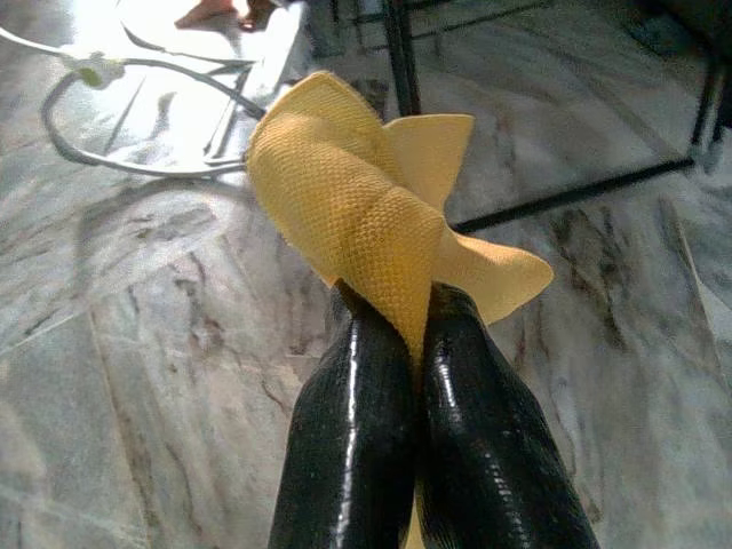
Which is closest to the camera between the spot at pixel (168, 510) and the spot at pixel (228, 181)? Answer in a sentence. I'd say the spot at pixel (168, 510).
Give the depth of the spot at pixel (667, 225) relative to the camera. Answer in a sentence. It's about 86.8 centimetres away.
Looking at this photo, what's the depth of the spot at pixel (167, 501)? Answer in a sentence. It's about 68.6 centimetres away.
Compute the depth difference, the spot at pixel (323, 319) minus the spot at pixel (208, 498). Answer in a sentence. It's 14.0 centimetres deeper.
